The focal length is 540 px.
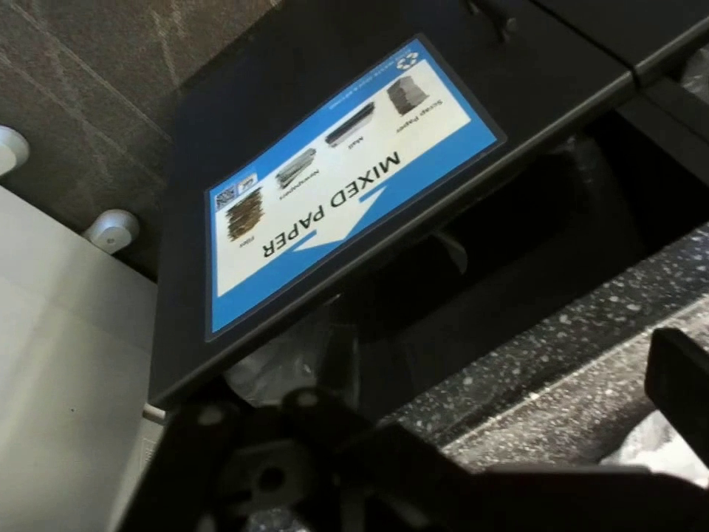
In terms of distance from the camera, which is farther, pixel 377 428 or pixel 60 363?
pixel 60 363

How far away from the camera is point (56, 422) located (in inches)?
31.63

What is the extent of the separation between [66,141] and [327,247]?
0.759 meters

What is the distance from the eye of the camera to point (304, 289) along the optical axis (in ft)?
1.407

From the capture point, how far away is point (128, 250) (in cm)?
116.2

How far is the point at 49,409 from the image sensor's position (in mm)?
808

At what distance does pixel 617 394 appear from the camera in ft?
0.868

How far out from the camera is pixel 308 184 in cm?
50.9

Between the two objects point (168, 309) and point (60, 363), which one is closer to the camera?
point (168, 309)

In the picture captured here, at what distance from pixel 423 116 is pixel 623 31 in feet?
0.542

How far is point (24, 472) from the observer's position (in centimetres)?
72.4

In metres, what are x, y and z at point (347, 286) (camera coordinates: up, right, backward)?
(-0.016, -0.005, -0.425)

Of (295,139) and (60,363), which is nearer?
(295,139)

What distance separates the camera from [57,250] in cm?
101.8

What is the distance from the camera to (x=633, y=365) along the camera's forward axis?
0.250 meters

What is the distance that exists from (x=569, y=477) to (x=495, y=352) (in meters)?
0.192

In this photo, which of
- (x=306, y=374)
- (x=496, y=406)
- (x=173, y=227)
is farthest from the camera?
(x=173, y=227)

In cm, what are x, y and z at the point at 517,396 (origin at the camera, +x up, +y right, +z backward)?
(-6.4, 8.0, -26.0)

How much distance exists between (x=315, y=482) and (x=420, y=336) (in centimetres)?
71.7

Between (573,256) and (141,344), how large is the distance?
78.3cm

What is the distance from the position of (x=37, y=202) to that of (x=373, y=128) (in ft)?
2.684

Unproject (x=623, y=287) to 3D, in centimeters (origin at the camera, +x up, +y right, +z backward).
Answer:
(-1.1, 13.3, -25.8)

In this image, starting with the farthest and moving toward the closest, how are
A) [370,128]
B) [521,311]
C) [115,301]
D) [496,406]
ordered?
[115,301]
[521,311]
[370,128]
[496,406]
